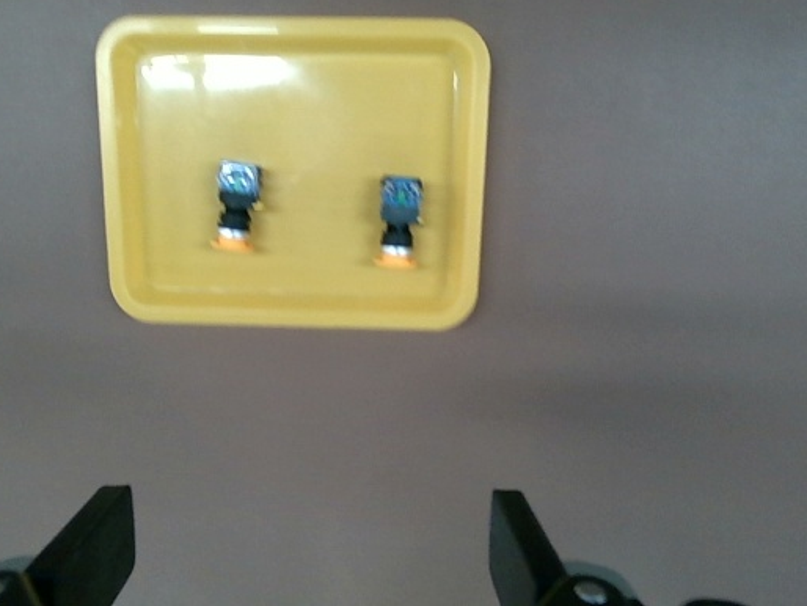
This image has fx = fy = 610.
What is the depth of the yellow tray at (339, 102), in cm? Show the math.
Actual span ~ 33.2 cm
Edge pixels: (104, 169), (482, 175)
Apparent span = sqrt((482 - 104)**2 + (175 - 169)**2) = 378 px
Depth = focal length * actual span / apparent span = 610 * 33.2 / 378 = 53.6 cm
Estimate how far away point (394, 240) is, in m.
0.54
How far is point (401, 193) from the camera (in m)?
0.53
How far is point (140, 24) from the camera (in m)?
0.51
